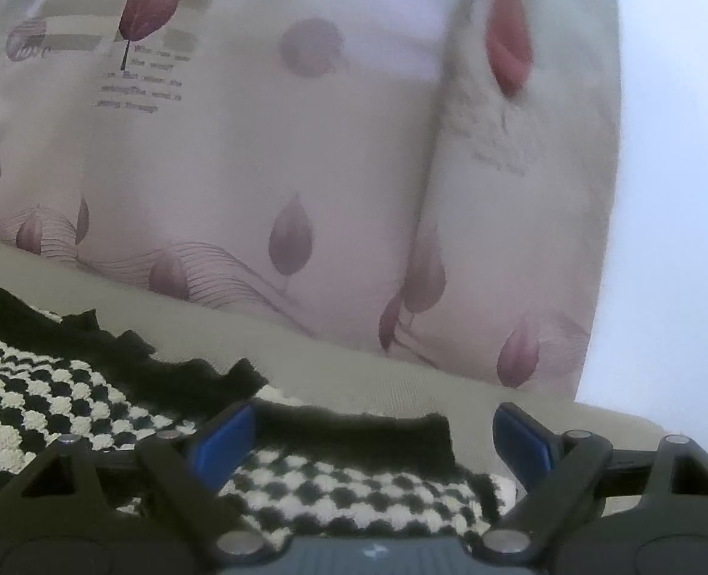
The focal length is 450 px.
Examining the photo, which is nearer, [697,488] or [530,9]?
[697,488]

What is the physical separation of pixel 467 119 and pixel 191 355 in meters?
0.35

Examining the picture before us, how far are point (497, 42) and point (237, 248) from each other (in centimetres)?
37.9

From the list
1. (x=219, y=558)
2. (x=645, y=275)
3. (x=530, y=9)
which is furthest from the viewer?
(x=645, y=275)

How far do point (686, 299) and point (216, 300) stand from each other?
0.62 meters

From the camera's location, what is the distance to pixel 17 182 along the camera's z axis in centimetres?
53.0

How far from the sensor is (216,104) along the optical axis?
0.49 metres

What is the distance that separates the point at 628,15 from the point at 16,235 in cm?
92.9

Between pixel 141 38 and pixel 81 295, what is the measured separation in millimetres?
307

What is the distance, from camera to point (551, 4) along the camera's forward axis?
42.5cm

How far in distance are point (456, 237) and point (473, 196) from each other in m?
0.05

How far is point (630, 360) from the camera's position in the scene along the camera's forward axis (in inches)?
20.30

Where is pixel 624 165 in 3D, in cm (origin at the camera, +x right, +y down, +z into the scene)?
(33.5, -15.5, 47.4)

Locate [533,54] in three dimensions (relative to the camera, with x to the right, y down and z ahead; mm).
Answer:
(203, -270, 439)

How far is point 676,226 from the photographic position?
18.89 inches

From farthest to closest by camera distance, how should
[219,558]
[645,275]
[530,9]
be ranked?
[645,275] > [530,9] > [219,558]

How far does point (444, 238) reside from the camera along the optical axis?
0.47 metres

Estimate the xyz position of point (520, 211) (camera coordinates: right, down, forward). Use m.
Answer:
(0.185, -0.085, 0.471)

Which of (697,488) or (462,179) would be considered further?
(462,179)

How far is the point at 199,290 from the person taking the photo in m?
0.54

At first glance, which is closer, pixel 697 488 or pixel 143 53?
pixel 697 488

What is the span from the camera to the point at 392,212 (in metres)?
0.51

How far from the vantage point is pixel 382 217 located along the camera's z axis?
0.51 metres
